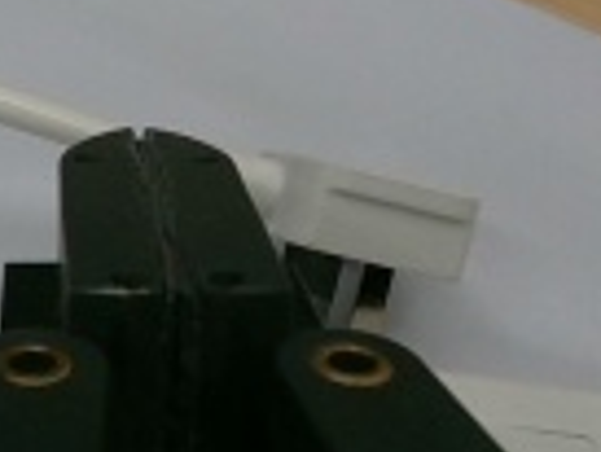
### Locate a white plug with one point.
383,221

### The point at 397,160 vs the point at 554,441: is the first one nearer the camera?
No

